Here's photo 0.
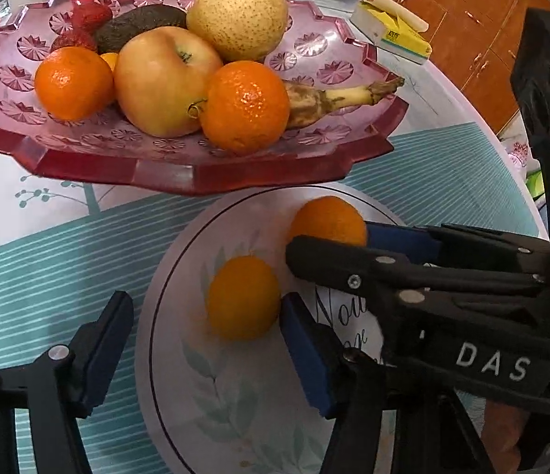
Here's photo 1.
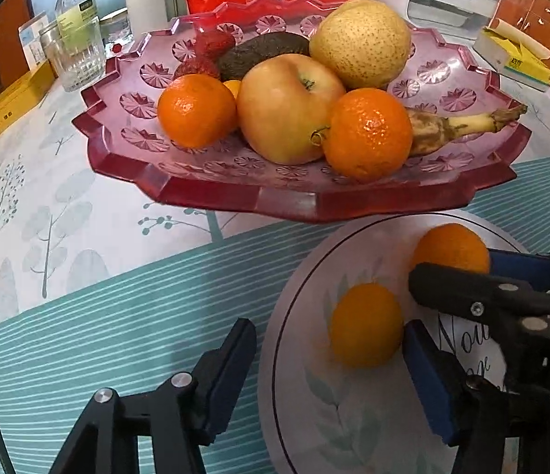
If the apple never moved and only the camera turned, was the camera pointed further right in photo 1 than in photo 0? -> no
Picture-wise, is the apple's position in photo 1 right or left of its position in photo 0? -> right
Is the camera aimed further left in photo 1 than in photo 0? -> yes
